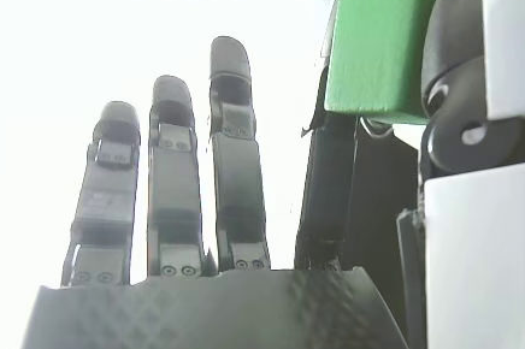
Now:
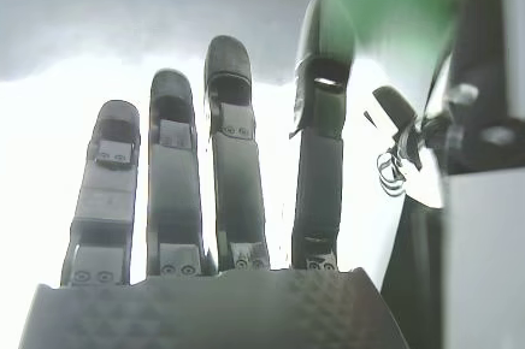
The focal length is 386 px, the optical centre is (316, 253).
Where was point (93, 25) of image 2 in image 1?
out of view
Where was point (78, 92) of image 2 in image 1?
out of view
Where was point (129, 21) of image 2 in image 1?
out of view
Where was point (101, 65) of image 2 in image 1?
out of view
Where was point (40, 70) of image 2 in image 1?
out of view
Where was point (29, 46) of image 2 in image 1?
out of view
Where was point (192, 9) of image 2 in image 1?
out of view
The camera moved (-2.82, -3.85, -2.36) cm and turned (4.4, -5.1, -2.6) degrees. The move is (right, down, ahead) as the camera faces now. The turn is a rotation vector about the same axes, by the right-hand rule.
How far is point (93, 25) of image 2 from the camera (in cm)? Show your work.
Same point in image 1: out of view, so can't triangulate
Depth ≈ 28.3 cm
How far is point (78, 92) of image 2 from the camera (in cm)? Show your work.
Same point in image 1: out of view, so can't triangulate
Depth ≈ 29.9 cm
